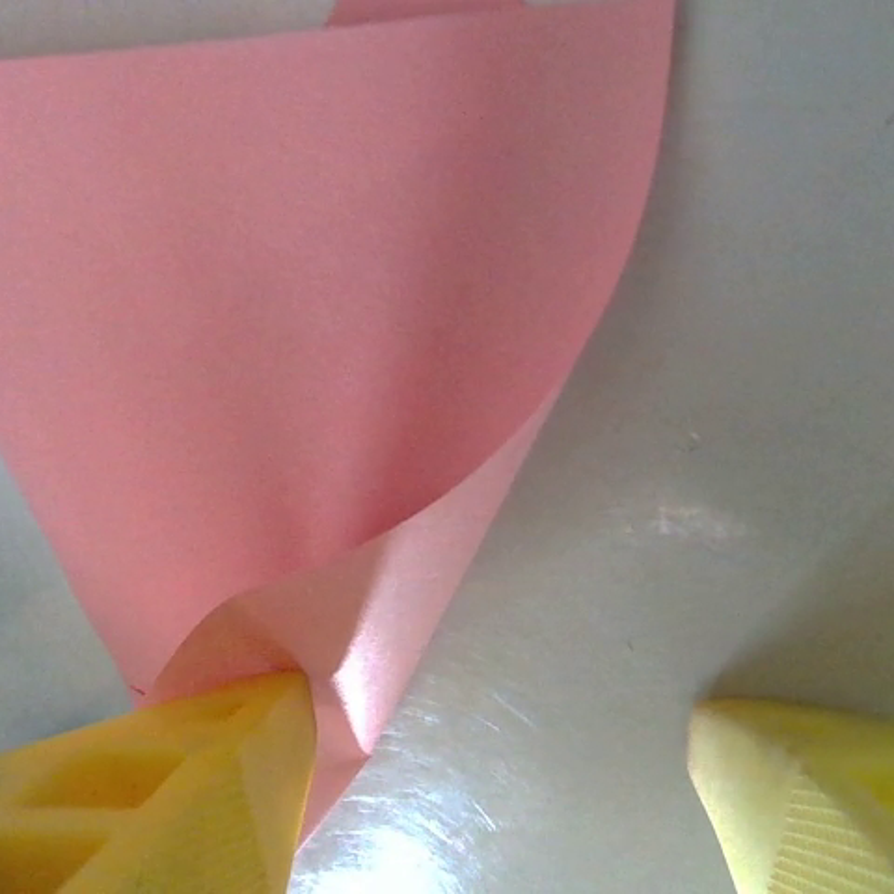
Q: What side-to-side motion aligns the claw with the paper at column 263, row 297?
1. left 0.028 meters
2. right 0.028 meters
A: 1
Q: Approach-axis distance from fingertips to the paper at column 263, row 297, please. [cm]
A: 0.8 centimeters
